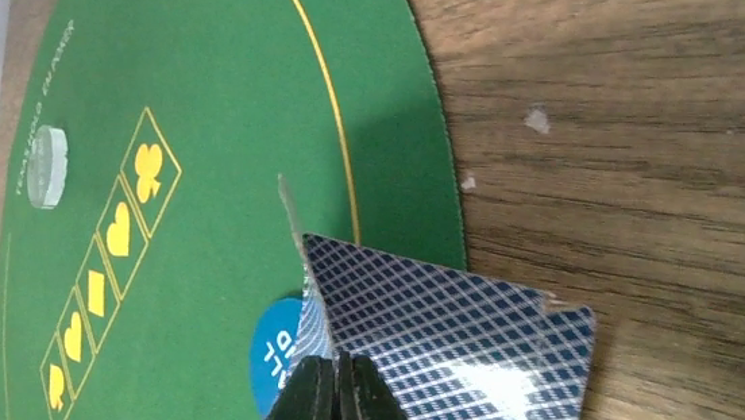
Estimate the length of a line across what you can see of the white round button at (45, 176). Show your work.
Physical size ≈ 5.8 cm
Opposite edges: (40, 209), (54, 127)
Size in pixels = √((54 - 40)² + (209 - 127)²) = 83 px
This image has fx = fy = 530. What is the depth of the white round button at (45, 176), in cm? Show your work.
Distance from the camera = focal length × physical size / size in pixels = 530 × 5.8 / 83 = 37.0 cm
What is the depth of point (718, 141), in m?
0.098
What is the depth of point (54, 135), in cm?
36.3
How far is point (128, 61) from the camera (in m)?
0.296
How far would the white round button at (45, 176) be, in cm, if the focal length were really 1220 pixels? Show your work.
Distance from the camera = focal length × physical size / size in pixels = 1220 × 5.8 / 83 = 85.3 cm
